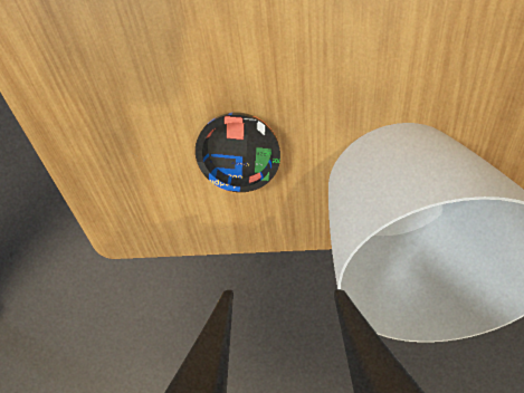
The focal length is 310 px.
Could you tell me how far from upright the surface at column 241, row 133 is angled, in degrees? Approx. 90 deg
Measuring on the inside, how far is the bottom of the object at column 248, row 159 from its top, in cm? Approx. 0.9 centimetres
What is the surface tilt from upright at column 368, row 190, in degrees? Approx. 2 deg
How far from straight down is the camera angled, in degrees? Approx. 34 deg
